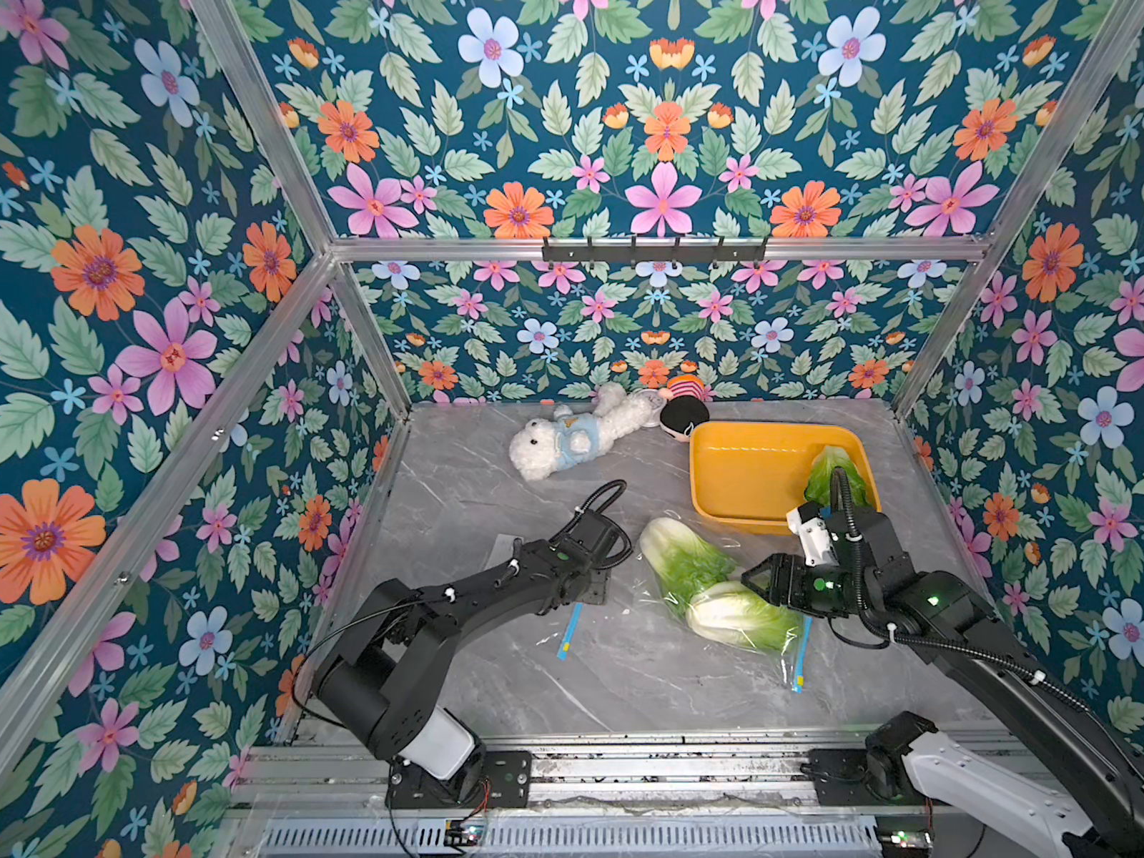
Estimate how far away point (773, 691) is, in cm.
83.3
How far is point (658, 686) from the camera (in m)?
0.839
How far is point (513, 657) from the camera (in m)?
0.870
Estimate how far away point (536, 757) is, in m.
0.781
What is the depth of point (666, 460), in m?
1.128
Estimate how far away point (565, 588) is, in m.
0.652
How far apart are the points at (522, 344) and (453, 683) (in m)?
0.674
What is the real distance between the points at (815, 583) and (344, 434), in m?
0.912
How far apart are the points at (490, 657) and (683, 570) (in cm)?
35.1
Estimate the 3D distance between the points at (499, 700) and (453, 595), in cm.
41.0
